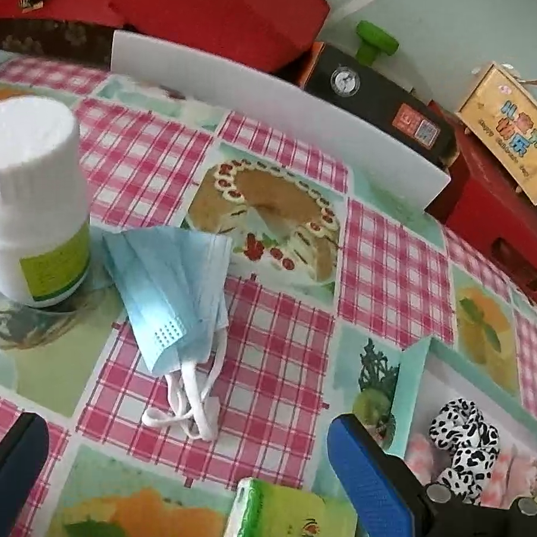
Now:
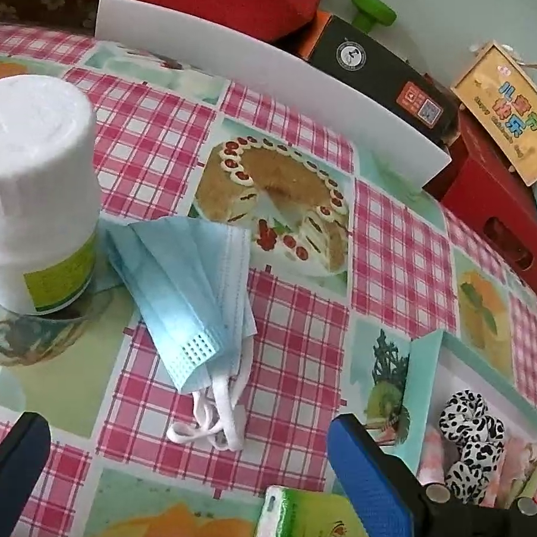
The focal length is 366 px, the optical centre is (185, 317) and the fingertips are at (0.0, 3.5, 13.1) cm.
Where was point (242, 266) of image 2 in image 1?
[221, 268]
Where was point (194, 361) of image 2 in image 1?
[163, 343]
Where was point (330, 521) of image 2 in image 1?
[301, 518]
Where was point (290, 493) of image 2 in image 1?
[260, 485]
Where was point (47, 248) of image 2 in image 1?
[39, 237]
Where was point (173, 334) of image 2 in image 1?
[148, 322]
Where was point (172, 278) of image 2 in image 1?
[152, 273]
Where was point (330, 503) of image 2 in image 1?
[307, 501]
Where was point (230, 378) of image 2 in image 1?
[198, 364]
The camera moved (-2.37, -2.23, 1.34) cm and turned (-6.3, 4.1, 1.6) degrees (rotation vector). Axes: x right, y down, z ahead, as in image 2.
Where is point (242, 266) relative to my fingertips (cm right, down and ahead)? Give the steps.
Same point in image 1: (221, 268)
Lens distortion: small
With the camera's turn undone = (221, 268) rotated by (6.3, -4.1, -1.6) degrees = (193, 226)
Parallax in x = 193 - 242 = -49 px
Pixels from centre = 193 - 185 = 8 px
Depth = (focal length × move right - pixels from centre × move ahead) / parallax = (366 × (-2.37) - 8 × 1.34) / (-49) = (-867.42 - 10.72) / (-49) = -878.14 / (-49) = 17.9 cm
Right of the camera = (x - centre x) × depth / focal length = (242 - 185) × 17.9 / 366 = 2.8 cm
Down from the camera = (y - centre y) × depth / focal length = (266 - 317) × 17.9 / 366 = -2.5 cm
From the fingertips = (right, down, depth) - fingertips = (2.8, -2.5, 17.9) - (0.0, 3.5, 13.1) = (2.8, -6.0, 4.8) cm
Would the fingertips close on that exact spot? no
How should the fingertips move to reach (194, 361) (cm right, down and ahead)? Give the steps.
Same point in image 1: (163, 343)
Lens distortion: small
With the camera's turn undone = (163, 343) rotated by (6.3, -4.1, -1.6) degrees = (137, 304)
Parallax in x = 137 - 194 = -57 px
Pixels from centre = 137 - 185 = -48 px
Depth = (focal length × move right - pixels from centre × move ahead) / parallax = (366 × (-2.37) - (-48) × 1.34) / (-57) = (-867.42 - (-64.32)) / (-57) = -803.1 / (-57) = 14.1 cm
Right of the camera = (x - centre x) × depth / focal length = (194 - 185) × 14.1 / 366 = 0.3 cm
Down from the camera = (y - centre y) × depth / focal length = (361 - 317) × 14.1 / 366 = 1.7 cm
From the fingertips = (right, down, depth) - fingertips = (0.3, 1.7, 14.1) - (0.0, 3.5, 13.1) = (0.3, -1.8, 1.0) cm
Would the fingertips close on that exact spot? maybe
